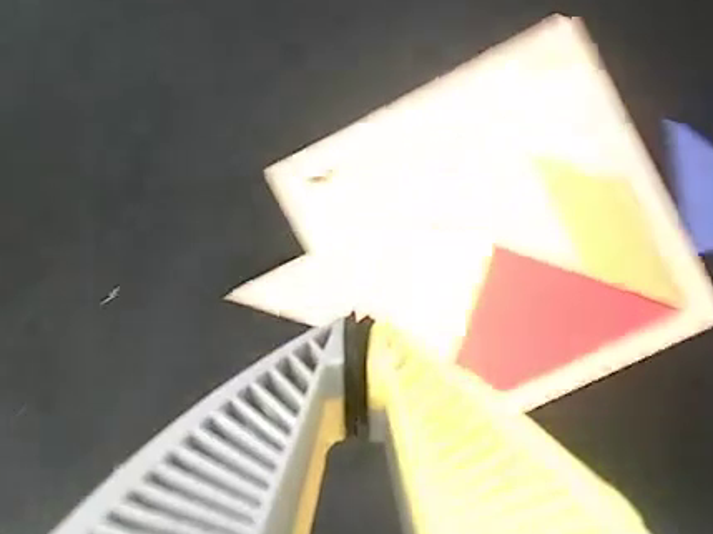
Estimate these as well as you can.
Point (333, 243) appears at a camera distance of 279mm.
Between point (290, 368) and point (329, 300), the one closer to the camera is point (290, 368).
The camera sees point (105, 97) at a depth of 280mm.
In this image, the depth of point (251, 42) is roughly 273mm.
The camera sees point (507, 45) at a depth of 266mm.
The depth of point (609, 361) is 277mm.
